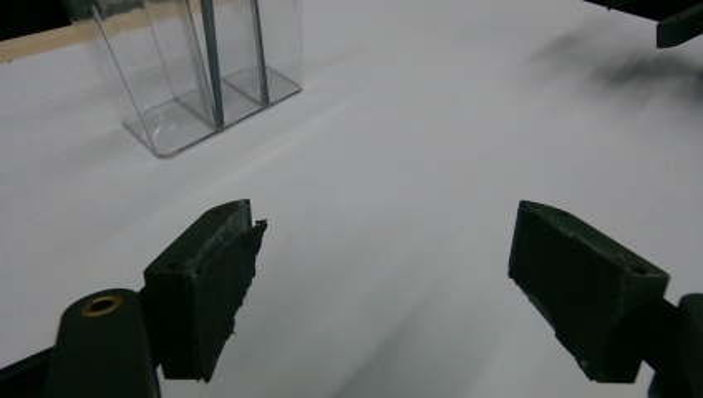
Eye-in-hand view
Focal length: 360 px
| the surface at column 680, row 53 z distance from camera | 0.40 m |
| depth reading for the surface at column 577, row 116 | 0.30 m |
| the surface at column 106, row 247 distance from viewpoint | 0.19 m |
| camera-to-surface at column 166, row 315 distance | 0.07 m |
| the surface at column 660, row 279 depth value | 0.07 m |
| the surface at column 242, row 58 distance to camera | 0.23 m |
